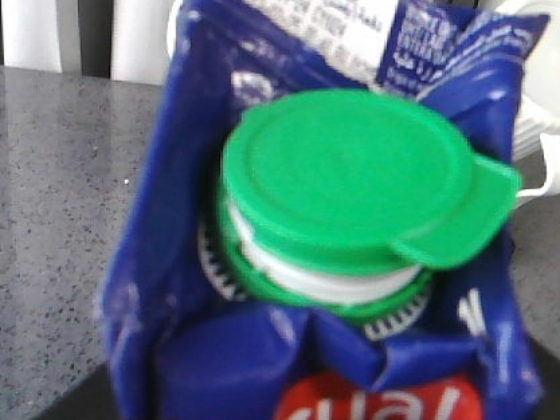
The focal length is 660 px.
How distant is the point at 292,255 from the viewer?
0.069m

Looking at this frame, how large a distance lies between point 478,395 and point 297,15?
5.3 cm

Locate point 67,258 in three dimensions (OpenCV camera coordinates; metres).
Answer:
(-0.114, 0.025, 0.373)

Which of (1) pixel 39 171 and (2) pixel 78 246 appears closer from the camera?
(2) pixel 78 246

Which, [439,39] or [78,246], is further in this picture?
[78,246]

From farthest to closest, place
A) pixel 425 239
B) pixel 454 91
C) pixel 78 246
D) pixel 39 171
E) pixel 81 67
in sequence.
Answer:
pixel 81 67 → pixel 39 171 → pixel 78 246 → pixel 454 91 → pixel 425 239

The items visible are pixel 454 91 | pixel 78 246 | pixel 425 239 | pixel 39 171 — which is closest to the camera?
pixel 425 239

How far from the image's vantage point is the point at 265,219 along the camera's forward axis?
0.222ft

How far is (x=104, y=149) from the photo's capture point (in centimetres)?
46.4

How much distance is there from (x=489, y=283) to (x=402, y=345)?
1.2cm

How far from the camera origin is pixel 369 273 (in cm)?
6.8

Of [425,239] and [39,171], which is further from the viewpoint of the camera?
[39,171]

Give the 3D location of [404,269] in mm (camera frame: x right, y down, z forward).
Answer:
(13, 6, 70)

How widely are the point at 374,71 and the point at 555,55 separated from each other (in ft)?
0.902

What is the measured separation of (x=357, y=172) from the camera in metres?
0.072

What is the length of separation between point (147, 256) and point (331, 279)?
1.9 centimetres

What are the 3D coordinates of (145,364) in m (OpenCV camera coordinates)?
(-0.013, 0.015, 0.067)

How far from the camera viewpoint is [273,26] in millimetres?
86

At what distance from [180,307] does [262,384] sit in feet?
0.037

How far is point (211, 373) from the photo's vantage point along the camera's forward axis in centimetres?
6.8

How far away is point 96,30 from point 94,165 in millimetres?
154

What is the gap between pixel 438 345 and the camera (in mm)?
71

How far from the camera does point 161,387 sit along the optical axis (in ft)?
0.222
